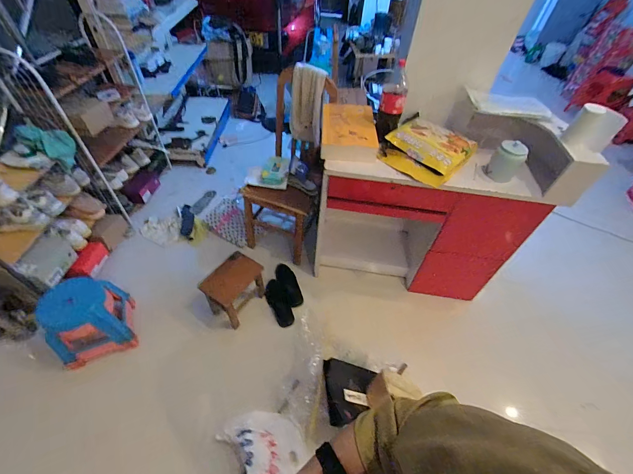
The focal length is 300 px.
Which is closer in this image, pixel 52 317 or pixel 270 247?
pixel 52 317

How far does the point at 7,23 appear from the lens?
4.807 ft

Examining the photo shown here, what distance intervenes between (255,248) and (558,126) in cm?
166.9

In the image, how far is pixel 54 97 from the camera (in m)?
1.445

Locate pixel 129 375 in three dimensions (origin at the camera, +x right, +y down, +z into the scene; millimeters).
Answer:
(-911, 675, 1458)

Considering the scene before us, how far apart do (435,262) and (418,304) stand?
0.251m

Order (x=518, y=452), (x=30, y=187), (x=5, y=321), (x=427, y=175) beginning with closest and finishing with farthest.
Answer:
(x=518, y=452), (x=427, y=175), (x=30, y=187), (x=5, y=321)

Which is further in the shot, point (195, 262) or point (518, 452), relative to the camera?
point (195, 262)

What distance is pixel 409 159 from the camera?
1.230m

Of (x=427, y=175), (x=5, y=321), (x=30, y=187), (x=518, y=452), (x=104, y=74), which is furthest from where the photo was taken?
(x=104, y=74)

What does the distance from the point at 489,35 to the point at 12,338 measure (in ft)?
8.835

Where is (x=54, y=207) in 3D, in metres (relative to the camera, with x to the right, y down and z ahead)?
(-1.285, -0.145, 1.466)

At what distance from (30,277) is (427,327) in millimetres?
1959

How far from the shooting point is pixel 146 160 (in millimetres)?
2090

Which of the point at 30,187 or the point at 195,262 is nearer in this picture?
the point at 30,187

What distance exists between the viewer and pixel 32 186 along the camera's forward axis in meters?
1.383

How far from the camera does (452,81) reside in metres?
1.366

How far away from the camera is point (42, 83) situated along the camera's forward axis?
1399 mm

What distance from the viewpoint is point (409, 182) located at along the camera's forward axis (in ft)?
3.805

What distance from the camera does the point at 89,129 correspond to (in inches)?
62.19

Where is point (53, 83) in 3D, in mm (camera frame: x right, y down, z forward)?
(-1254, -733, 1425)

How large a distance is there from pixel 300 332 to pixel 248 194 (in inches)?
32.35

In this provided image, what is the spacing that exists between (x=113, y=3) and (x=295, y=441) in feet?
8.283
